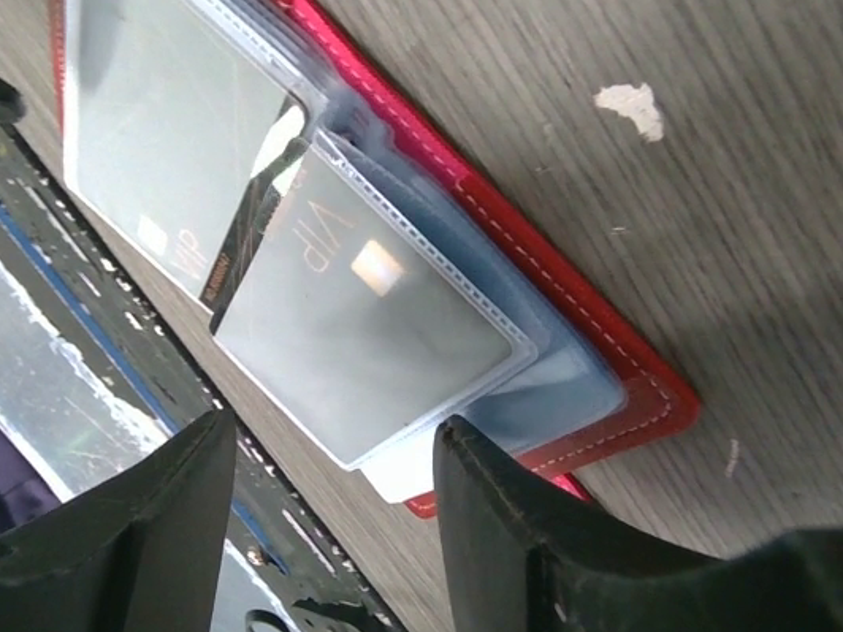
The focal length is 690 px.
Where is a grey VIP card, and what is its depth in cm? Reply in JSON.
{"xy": [358, 335], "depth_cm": 14.3}
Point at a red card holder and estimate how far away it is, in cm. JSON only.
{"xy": [656, 414], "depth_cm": 11.8}
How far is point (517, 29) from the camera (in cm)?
9.7
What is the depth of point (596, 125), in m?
0.098
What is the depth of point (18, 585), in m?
0.051
